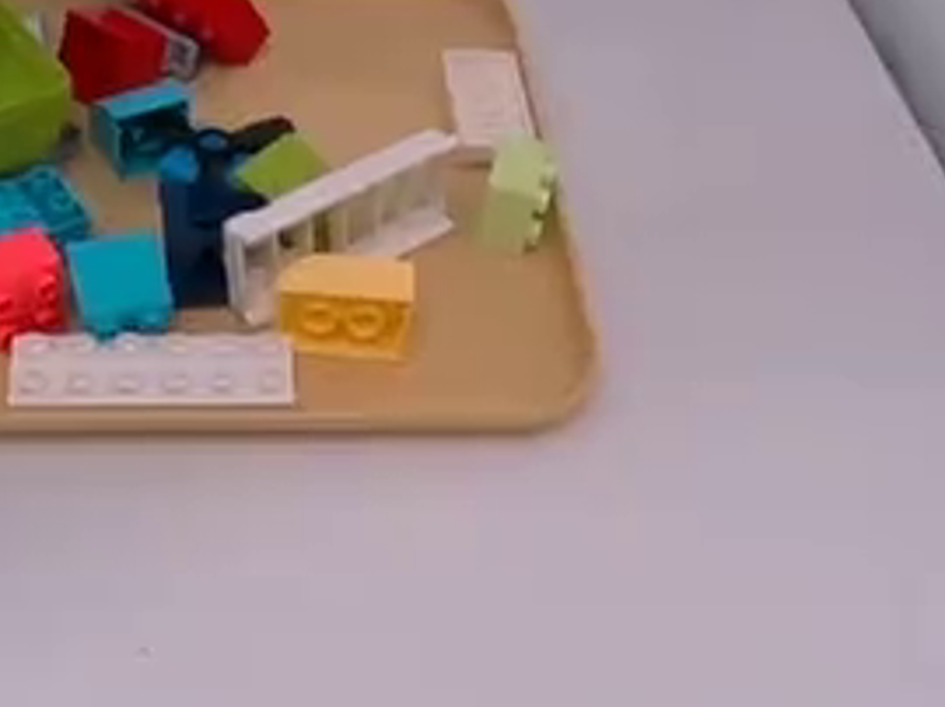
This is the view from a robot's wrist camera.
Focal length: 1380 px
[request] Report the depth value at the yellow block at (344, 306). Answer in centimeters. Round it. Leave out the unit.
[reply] 48
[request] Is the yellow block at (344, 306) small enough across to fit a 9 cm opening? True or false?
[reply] True
